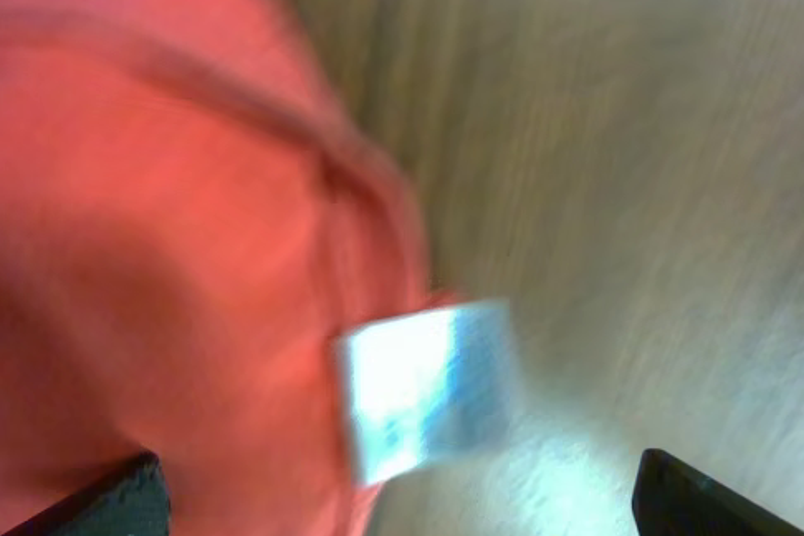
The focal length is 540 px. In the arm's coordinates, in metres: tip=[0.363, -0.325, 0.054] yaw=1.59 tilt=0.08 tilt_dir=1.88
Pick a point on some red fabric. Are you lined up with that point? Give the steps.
Red fabric: at (148, 222)
Where the gripper would land: (386, 322)
Gap right in the image: about -0.052 m
Gap up in the image: about 0.034 m
Image right, in the arm's axes = (cos(yaw), sin(yaw)) = (cos(1.59), sin(1.59)) = (-0.019, 1.000)
Image up, in the arm's axes = (-sin(yaw), cos(yaw)) = (-1.000, -0.019)
Move = gap right * image right + gap up * image up = -0.052 * (-0.019, 1.000) + 0.034 * (-1.000, -0.019) = (-0.033, -0.053) m
New position = tip + move = (0.363, -0.325) + (-0.033, -0.053) = (0.330, -0.378) m
Distance to move = sqrt((-0.033)^2 + (-0.053)^2) = 0.062 m
Lined up (within 0.02 m)? 0.062 >= 0.02, so no
